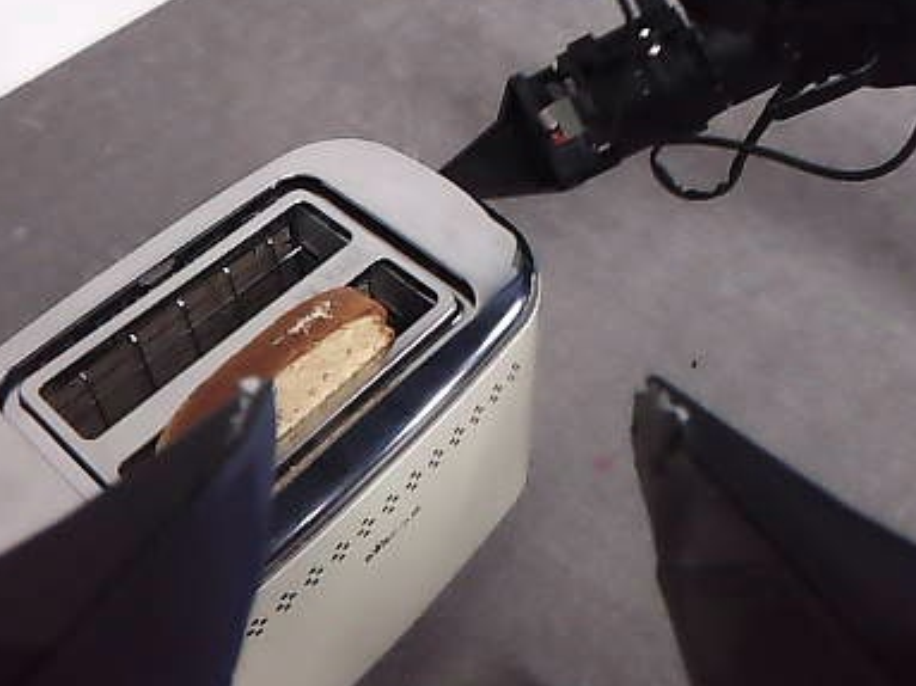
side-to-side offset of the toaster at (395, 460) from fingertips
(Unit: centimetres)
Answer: 2.4 left
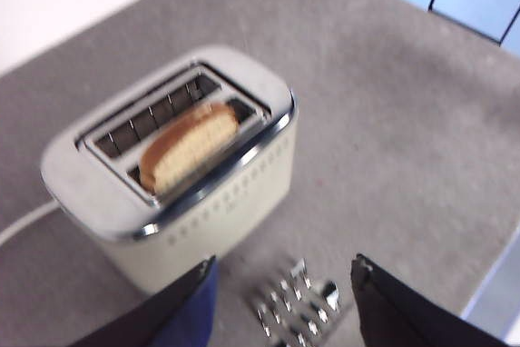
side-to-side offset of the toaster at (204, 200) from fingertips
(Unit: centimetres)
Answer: 7.6 left
